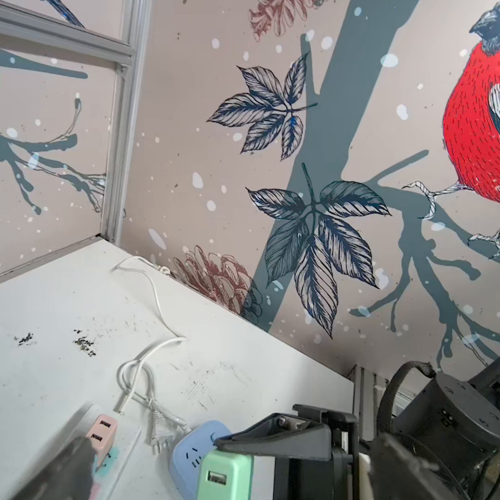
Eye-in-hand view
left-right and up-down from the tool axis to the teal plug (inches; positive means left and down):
(0.1, 4.0)
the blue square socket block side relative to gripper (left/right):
left
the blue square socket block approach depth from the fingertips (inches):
8.7
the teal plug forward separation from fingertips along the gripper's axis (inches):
2.3
